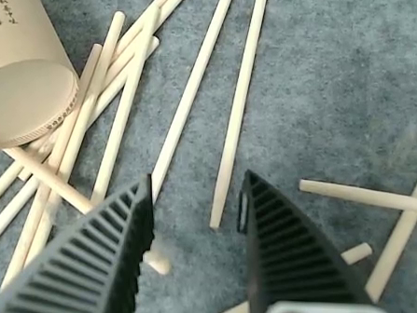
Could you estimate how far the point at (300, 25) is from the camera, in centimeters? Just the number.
20.7
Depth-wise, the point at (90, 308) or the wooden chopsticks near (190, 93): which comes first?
point at (90, 308)
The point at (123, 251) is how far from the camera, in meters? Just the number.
0.097
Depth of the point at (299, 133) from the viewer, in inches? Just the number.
7.4
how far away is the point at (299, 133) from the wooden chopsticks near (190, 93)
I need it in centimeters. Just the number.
5.3
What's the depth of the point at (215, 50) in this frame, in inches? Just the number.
8.2
